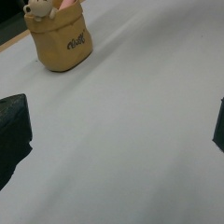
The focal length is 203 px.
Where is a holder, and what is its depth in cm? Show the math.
Location: (60, 39)
Edges: (33, 38), (86, 27)
Size in the image = √((86 - 33)² + (38 - 27)²) = 54 px
True size ≈ 7.4 cm
Depth = focal length × true size / size in the image = 203 × 7.4 / 54 = 27.8 cm
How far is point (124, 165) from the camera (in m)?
0.165
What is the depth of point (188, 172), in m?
0.149
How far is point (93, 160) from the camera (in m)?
0.175
